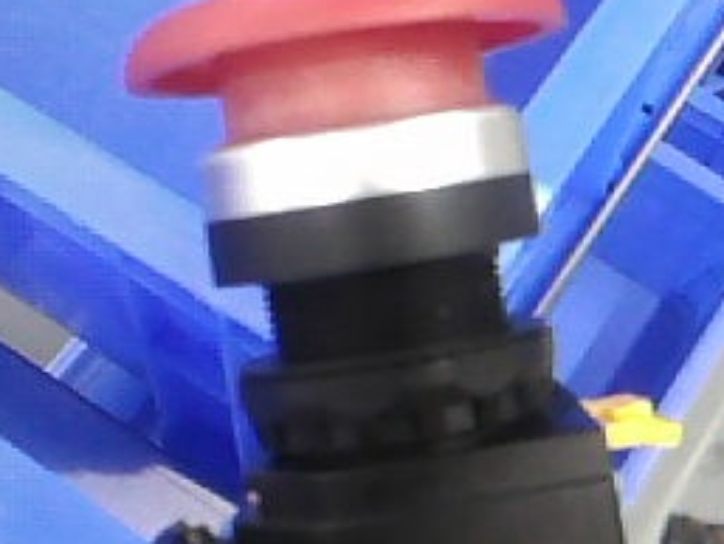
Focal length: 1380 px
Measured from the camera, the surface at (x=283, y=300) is 12.1 centimeters away.
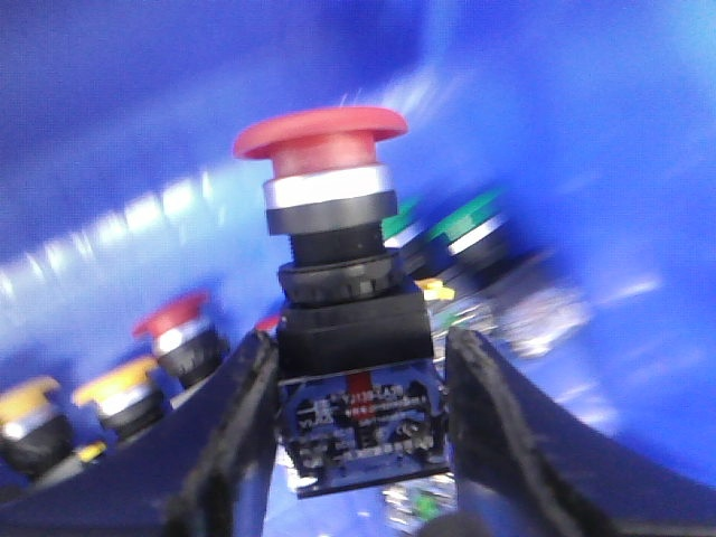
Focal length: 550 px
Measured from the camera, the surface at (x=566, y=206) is 23.1 centimeters away.
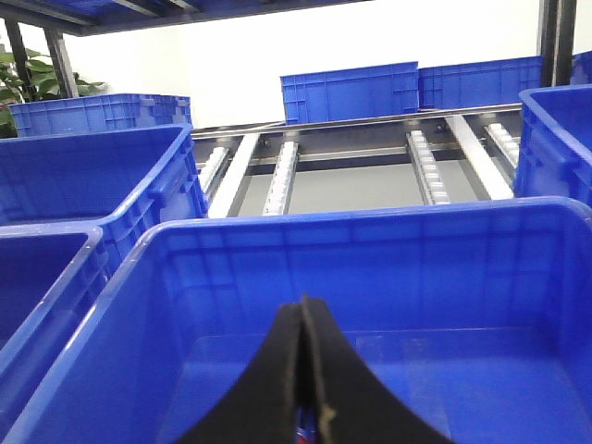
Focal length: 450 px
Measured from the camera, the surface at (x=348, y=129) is 110.5 centimeters away.
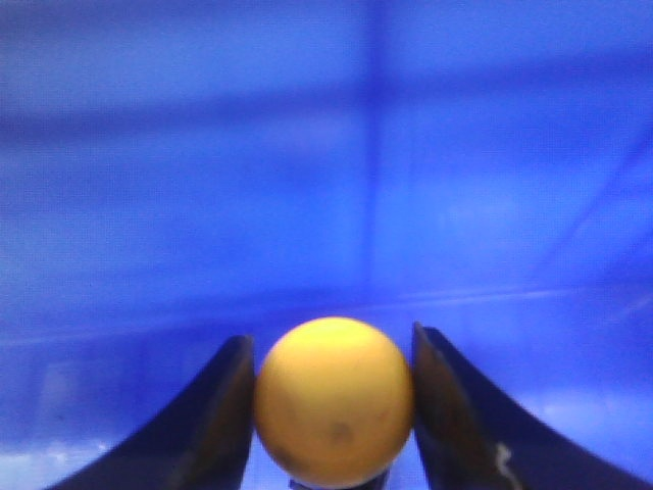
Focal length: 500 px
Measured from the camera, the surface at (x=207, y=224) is 14.6 centimeters away.
